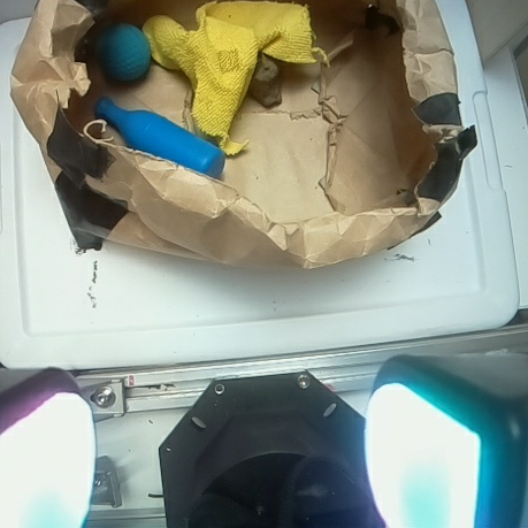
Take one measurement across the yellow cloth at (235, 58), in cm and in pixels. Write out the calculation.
True span ≈ 10.0 cm
Endpoints: (192, 86), (309, 12)
Apparent span = √((309 - 192)² + (86 - 12)²) = 138 px
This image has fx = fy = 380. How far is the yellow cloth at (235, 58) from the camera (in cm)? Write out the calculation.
Depth = focal length × true span / apparent span = 380 × 10.0 / 138 = 27.5 cm
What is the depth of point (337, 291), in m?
0.287
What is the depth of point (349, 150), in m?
0.297
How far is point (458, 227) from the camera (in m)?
0.291
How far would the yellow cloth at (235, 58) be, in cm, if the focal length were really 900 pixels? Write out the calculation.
Depth = focal length × true span / apparent span = 900 × 10.0 / 138 = 65.2 cm
